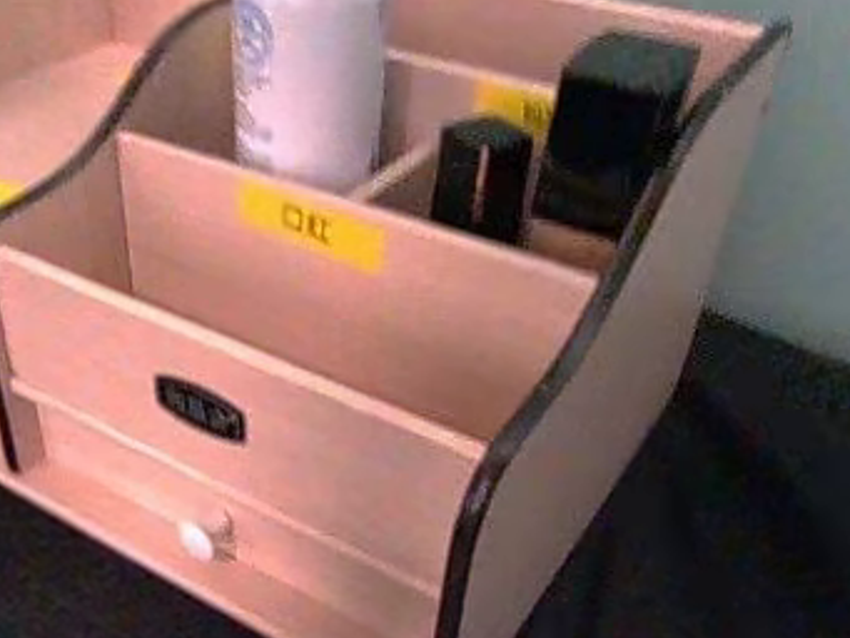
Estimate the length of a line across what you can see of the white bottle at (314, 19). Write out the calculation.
True span ≈ 4.1 cm
Opposite edges: (233, 19), (382, 19)
Span in pixels = 382 - 233 = 149 px
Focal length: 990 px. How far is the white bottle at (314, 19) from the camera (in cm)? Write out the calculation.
Distance from the camera = focal length · true span / span in pixels = 990 · 4.1 / 149 = 27.2 cm
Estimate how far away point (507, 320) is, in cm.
25.7
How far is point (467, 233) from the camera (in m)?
0.27
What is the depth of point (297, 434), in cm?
24.4
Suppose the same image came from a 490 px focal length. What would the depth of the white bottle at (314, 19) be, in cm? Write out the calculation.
Distance from the camera = focal length · true span / span in pixels = 490 · 4.1 / 149 = 13.5 cm
